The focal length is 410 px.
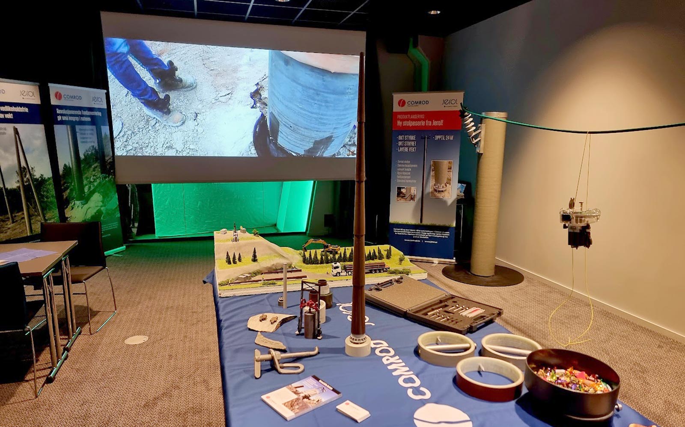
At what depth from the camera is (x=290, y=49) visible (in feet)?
17.3

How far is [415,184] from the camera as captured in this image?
15.4 ft

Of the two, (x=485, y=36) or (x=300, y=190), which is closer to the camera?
(x=485, y=36)

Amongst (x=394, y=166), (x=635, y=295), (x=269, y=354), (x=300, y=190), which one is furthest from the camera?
(x=300, y=190)

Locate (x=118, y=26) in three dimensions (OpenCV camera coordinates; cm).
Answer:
(-255, -213, 467)

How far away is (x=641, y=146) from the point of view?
10.5 feet

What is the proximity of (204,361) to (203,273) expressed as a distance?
74.8 inches

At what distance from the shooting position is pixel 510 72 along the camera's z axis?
456 centimetres

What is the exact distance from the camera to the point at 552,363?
1.31 m

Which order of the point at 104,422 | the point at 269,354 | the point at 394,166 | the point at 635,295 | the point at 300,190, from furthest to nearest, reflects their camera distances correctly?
the point at 300,190
the point at 394,166
the point at 635,295
the point at 104,422
the point at 269,354

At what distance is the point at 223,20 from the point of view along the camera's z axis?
5074 millimetres

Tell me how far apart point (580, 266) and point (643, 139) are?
47.9 inches

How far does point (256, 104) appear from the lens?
17.3ft

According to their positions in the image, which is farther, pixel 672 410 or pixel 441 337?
pixel 672 410

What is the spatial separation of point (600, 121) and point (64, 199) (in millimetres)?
5553

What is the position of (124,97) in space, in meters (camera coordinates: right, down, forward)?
(-2.61, -1.39, 4.91)

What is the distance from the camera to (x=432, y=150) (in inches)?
180

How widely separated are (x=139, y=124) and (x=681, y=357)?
5629 millimetres

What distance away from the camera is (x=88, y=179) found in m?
4.87

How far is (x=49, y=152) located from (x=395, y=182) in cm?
389

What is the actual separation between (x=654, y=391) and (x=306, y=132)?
14.6 ft

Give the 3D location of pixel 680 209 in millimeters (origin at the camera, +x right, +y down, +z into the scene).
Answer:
(2452, -28, 2977)
